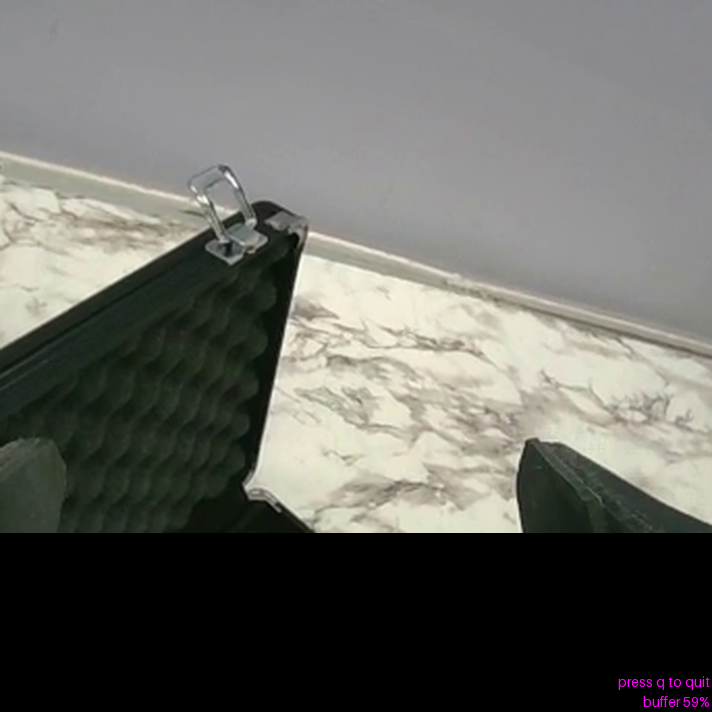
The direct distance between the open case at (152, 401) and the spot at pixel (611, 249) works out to 57.7 cm.
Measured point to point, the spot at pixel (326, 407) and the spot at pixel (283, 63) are 27.9 cm apart.
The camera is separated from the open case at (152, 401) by 37.7 cm.
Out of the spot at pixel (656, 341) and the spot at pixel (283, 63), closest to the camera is the spot at pixel (283, 63).
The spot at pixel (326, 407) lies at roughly 63.9 cm from the camera.
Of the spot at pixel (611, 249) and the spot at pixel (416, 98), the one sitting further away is the spot at pixel (611, 249).
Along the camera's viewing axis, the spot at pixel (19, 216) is 66.1 cm out.
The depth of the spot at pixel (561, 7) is 64.9 cm.
